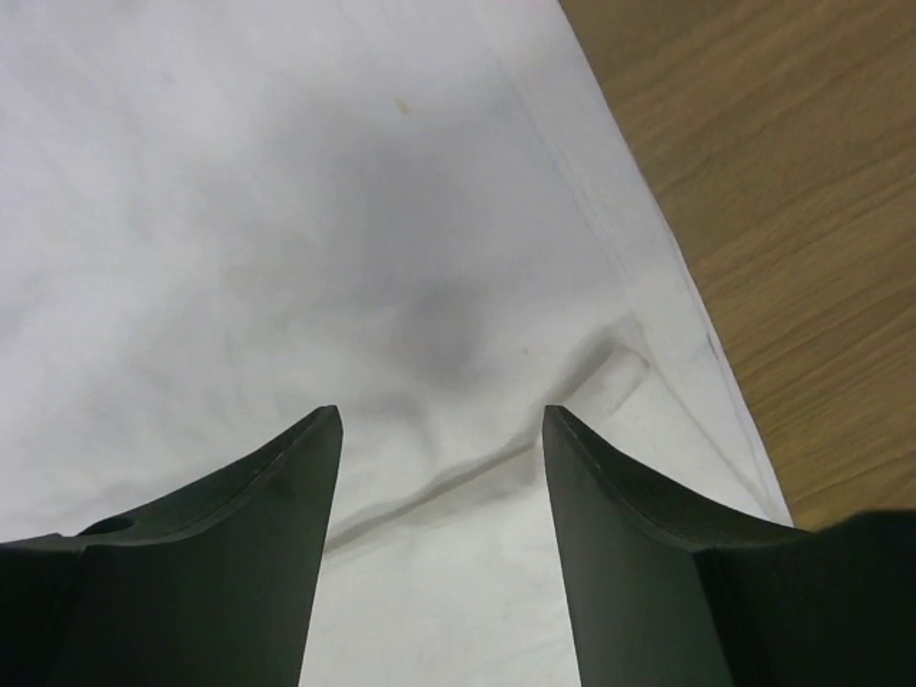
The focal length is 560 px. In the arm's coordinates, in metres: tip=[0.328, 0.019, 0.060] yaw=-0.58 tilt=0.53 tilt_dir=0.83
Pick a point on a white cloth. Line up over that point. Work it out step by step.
White cloth: at (278, 208)
Where the gripper would land: (431, 359)
Offset right in the image: about -0.045 m
Offset up in the image: about 0.052 m
Image right, in the arm's axes = (cos(yaw), sin(yaw)) = (cos(-0.58), sin(-0.58)) = (0.836, -0.548)
Image up, in the arm's axes = (-sin(yaw), cos(yaw)) = (0.548, 0.836)
Move = offset right * image right + offset up * image up = -0.045 * (0.836, -0.548) + 0.052 * (0.548, 0.836) = (-0.009, 0.068) m
Target = tip + move = (0.328, 0.019) + (-0.009, 0.068) = (0.319, 0.087) m
Length of the move = sqrt((-0.009)^2 + 0.068^2) = 0.069 m
Already lined up (within 0.02 m)? 0.069 >= 0.02, so no
